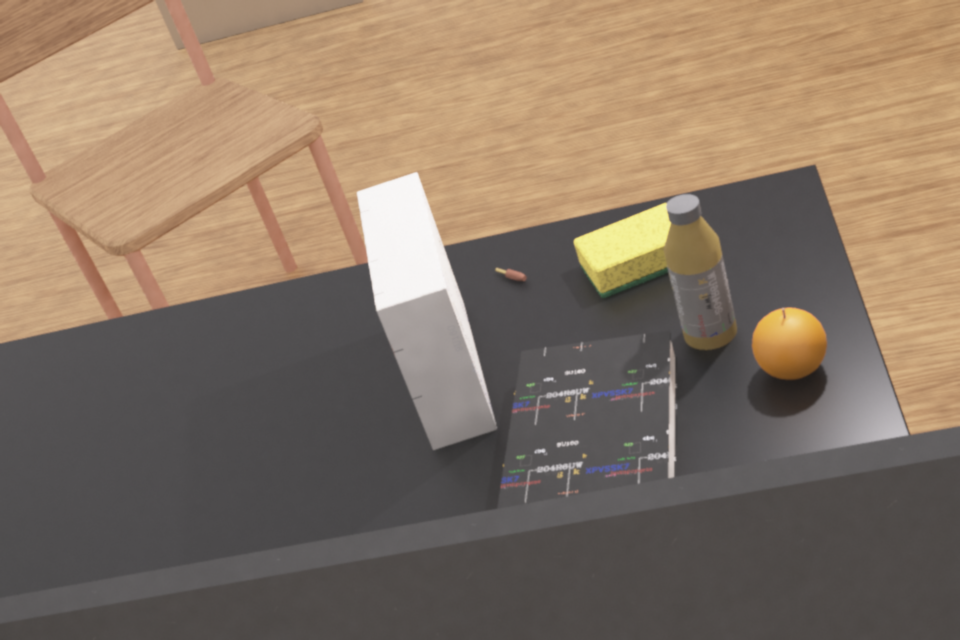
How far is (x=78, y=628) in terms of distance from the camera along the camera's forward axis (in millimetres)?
728

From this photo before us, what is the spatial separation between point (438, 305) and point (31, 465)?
21.13 inches

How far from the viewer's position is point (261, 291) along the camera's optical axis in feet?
5.073

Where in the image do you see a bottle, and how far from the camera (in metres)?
(698,276), 1.187 metres

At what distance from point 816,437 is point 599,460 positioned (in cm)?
18.5

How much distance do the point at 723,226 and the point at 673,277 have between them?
0.699 feet

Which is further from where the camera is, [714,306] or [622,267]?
[622,267]

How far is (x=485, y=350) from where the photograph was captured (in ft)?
4.375

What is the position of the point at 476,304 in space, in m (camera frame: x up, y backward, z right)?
(0.017, -1.403, -0.004)

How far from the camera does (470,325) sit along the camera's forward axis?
1375mm

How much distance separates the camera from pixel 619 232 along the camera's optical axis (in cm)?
137.0

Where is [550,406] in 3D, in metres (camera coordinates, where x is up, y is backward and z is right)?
(-0.078, -1.183, 0.064)

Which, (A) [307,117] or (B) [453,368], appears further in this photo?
(A) [307,117]

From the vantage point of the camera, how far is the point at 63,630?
2.392ft

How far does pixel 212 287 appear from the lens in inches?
112.42

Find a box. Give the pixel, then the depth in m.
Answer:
(424, 312), 1.144 m

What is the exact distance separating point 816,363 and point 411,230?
0.388 m

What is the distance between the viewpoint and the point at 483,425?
4.017 feet
